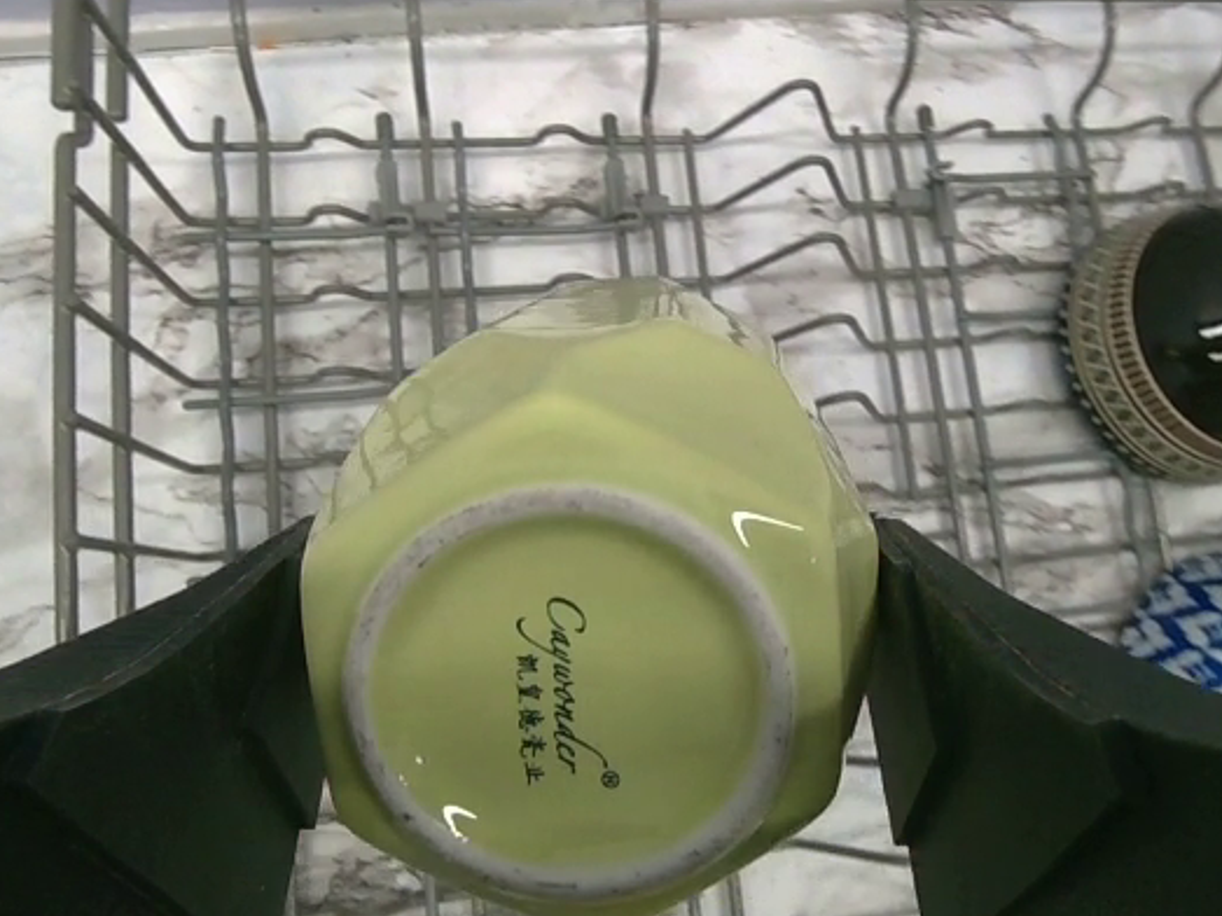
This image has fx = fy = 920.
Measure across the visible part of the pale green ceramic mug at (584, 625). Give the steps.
True size ≈ 7.3 cm
Edge pixels: (436, 358), (723, 875)
Size in pixels = √((723 - 436)² + (875 - 358)²) = 591 px
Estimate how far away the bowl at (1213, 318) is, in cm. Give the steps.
True size ≈ 10.0 cm
Edge pixels: (1217, 204), (1217, 480)
Size in pixels = 480 - 204 = 276 px
Distance = focal length × true size / size in pixels = 920 × 10.0 / 276 = 33.3 cm
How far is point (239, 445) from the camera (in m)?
0.31
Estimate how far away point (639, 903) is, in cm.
10.5
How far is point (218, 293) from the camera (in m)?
0.32
